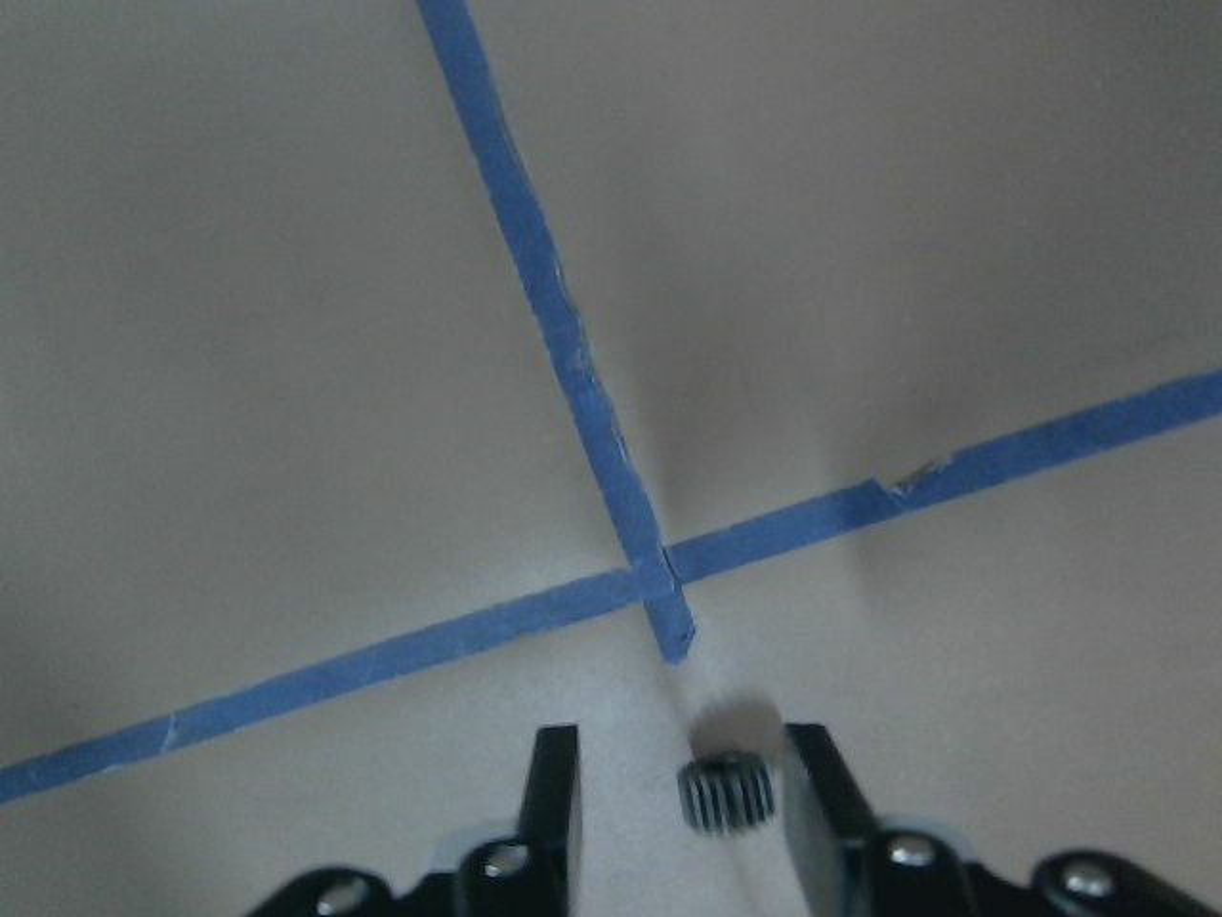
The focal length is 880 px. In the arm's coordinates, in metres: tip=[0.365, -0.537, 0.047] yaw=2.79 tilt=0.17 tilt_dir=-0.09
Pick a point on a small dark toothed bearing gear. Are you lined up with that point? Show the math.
Small dark toothed bearing gear: pixel (722, 788)
Going straight down, the gripper lands at: (702, 676)
Error right in the picture ≈ 0.005 m
Error up in the picture ≈ -0.026 m
Picture right, in the arm's axes = (cos(yaw), sin(yaw)) = (cos(2.79), sin(2.79)) = (-0.939, 0.344)
Picture up, in the arm's axes = (-sin(yaw), cos(yaw)) = (-0.344, -0.939)
Move = error right × picture right + error up × picture up = 0.005 × (-0.939, 0.344) + (-0.026) × (-0.344, -0.939) = (0.004, 0.026) m
Target = tip + move = (0.365, -0.537) + (0.004, 0.026) = (0.369, -0.511) m
Length of the move = √(0.004² + 0.026²) = 0.026 m
Lined up (within 0.02 m)? 0.026 ≥ 0.02, so no
